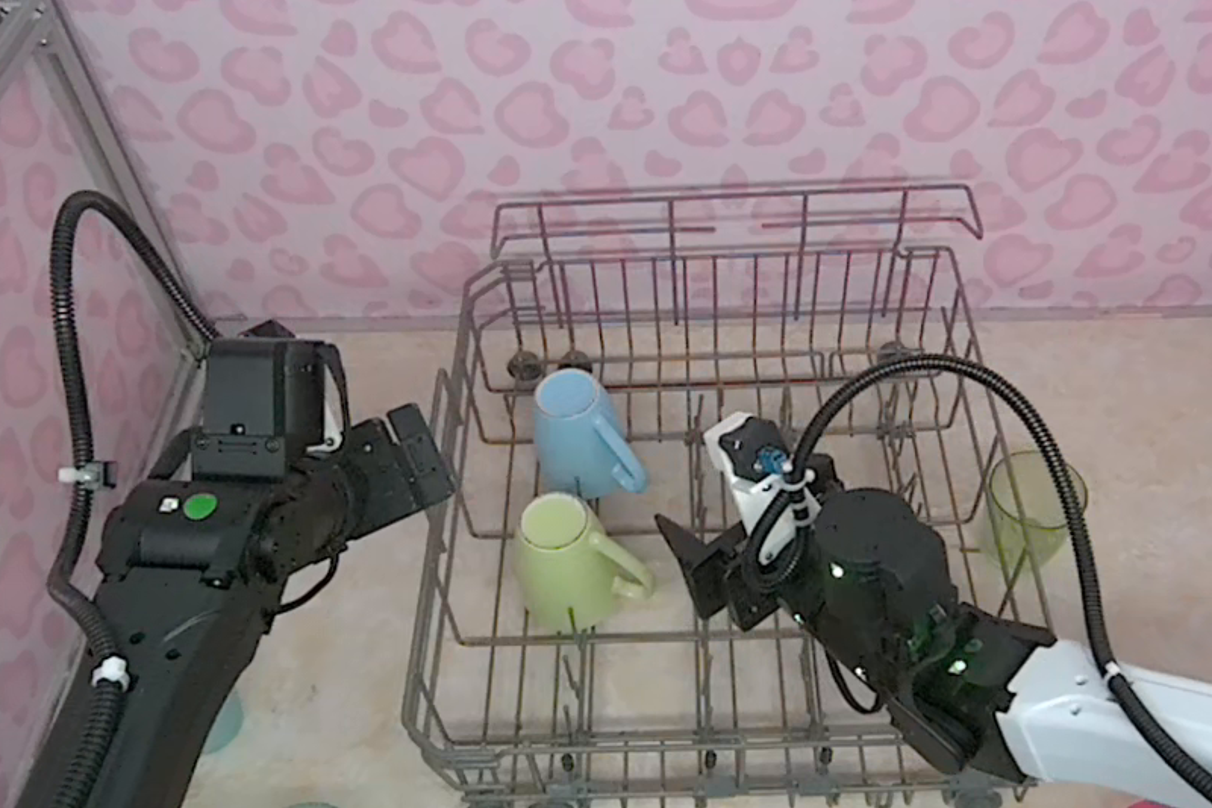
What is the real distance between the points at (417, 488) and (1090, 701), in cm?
41.8
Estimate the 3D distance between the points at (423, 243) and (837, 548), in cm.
71.2
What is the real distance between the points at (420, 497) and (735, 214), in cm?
55.2
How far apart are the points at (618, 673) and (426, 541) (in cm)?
21.0
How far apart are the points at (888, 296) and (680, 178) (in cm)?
23.5
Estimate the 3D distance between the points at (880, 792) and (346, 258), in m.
0.758
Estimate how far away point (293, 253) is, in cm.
119.7
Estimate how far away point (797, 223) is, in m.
1.024
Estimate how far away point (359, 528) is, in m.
0.713
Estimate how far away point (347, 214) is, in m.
1.156
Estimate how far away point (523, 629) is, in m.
0.961
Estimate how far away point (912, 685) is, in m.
0.630
